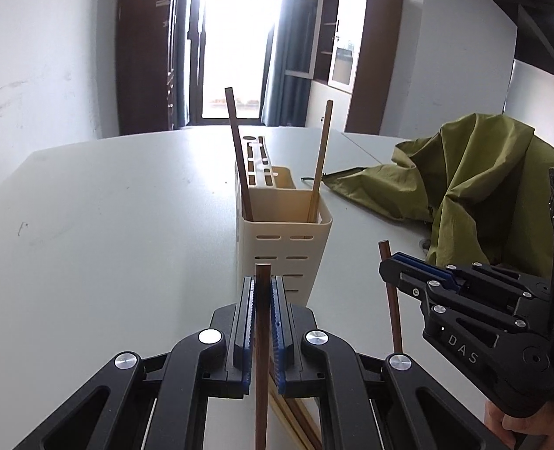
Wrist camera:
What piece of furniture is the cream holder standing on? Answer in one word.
Table
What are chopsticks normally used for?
Picking up and eating food
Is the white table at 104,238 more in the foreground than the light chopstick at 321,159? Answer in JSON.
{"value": false}
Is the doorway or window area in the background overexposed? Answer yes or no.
Yes
